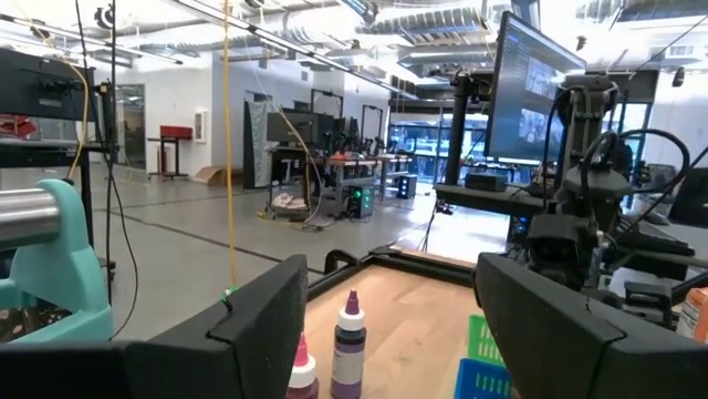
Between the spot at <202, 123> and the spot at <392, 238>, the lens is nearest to the spot at <392, 238>.
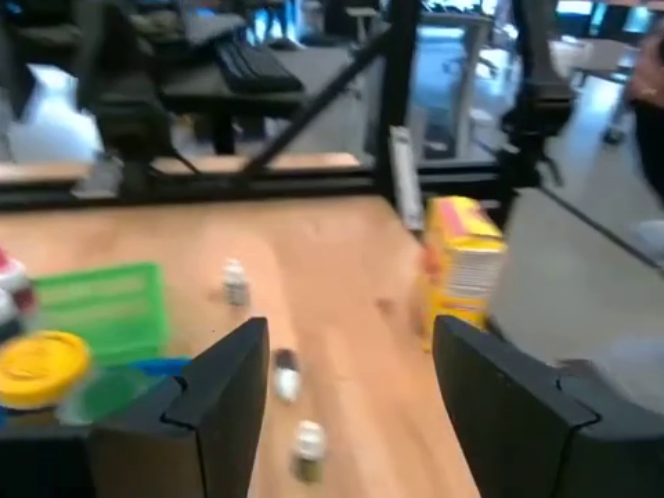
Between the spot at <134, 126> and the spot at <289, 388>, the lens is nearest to the spot at <289, 388>.
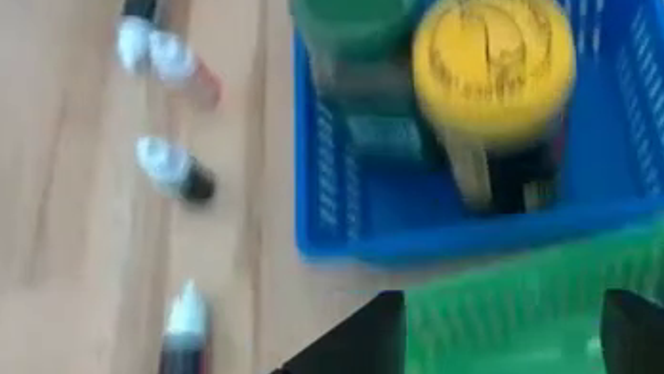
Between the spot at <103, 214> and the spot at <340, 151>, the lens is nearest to the spot at <340, 151>.
